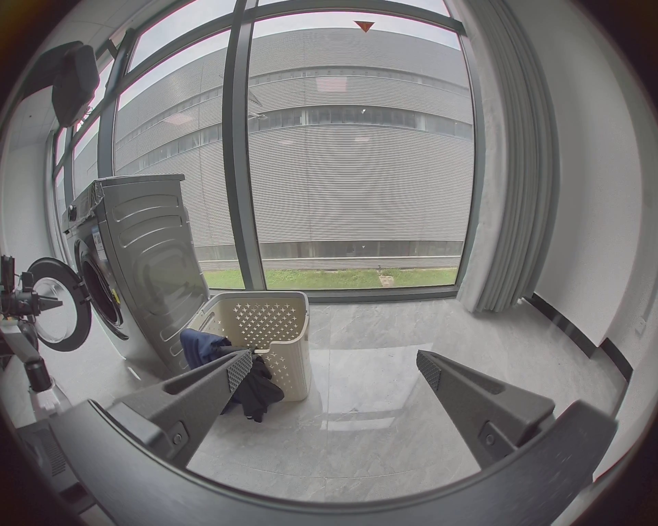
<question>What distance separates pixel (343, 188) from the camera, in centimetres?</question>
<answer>97.3 cm</answer>
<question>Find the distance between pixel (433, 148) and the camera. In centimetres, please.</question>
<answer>85.9 cm</answer>
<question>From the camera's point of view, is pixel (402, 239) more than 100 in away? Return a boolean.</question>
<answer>False</answer>
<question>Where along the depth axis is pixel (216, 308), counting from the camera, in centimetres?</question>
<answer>59.6 cm</answer>
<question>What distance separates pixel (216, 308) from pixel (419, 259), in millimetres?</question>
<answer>1194 mm</answer>
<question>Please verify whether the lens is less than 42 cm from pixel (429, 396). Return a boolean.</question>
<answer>False</answer>
